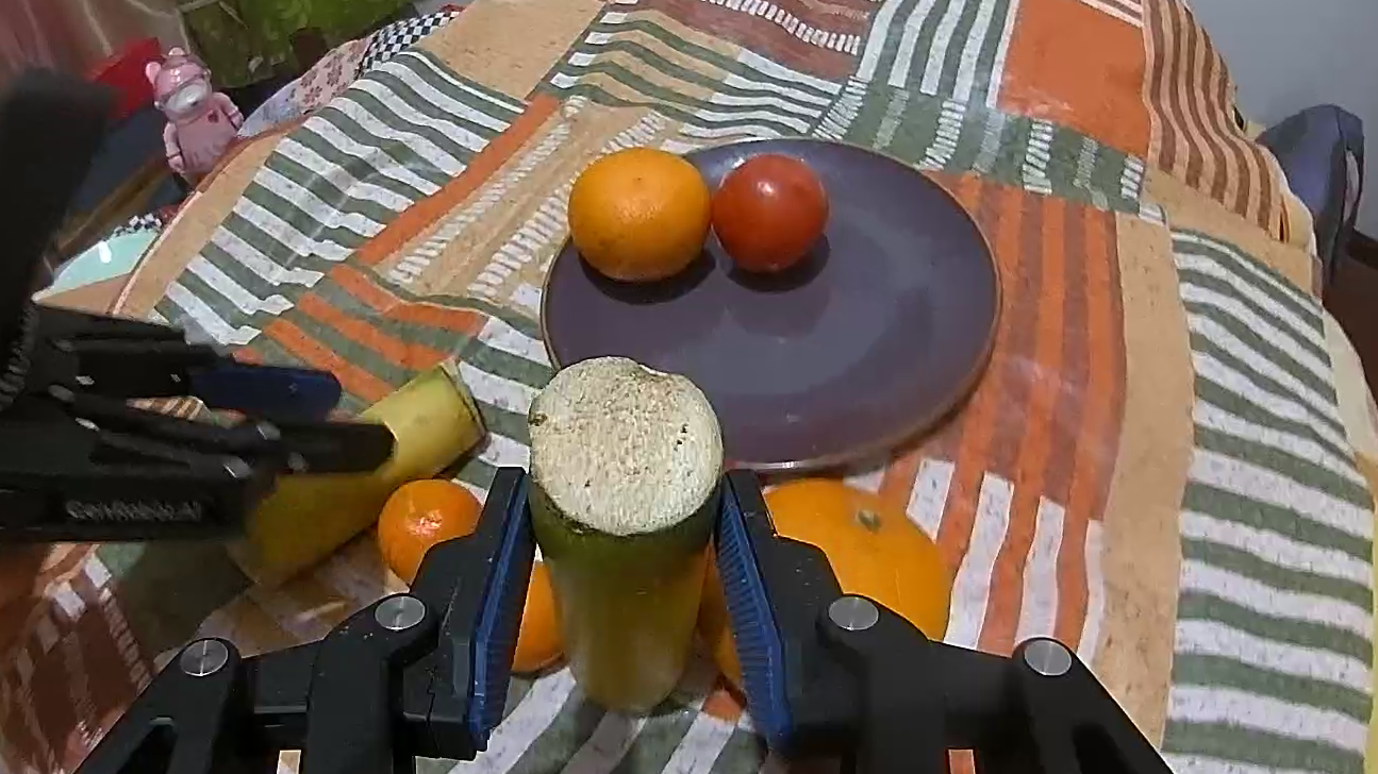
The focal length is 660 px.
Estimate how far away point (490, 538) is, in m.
0.095
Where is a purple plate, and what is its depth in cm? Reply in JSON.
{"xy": [829, 362], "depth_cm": 24.7}
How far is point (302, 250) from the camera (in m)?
0.364
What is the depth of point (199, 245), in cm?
36.6
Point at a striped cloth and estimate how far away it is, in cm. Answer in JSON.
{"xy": [1160, 482], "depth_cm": 17.8}
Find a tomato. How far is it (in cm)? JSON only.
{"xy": [770, 203], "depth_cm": 25.8}
